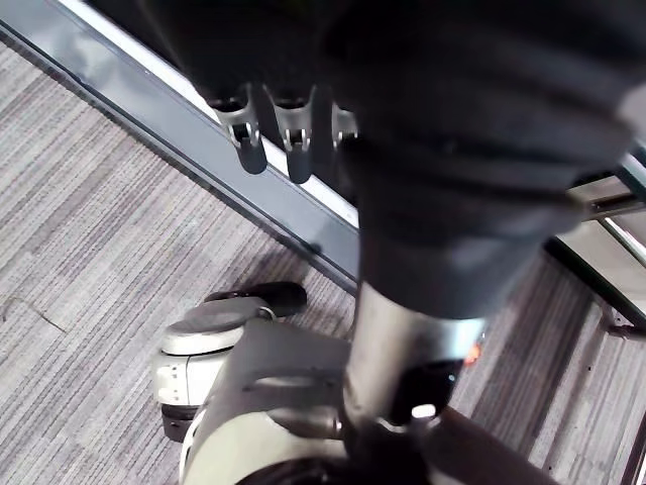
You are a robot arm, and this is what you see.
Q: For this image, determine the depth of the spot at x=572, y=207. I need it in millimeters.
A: Its depth is about 61 mm.
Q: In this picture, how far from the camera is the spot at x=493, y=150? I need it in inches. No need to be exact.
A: The camera is 2 in from the spot at x=493, y=150.
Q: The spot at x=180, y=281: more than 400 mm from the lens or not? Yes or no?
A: Yes.
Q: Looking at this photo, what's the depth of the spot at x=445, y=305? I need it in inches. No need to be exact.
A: That's 3 in.
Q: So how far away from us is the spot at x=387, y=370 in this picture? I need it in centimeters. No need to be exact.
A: Estimated at 9 cm.
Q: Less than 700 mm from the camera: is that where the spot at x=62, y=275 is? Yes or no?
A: Yes.
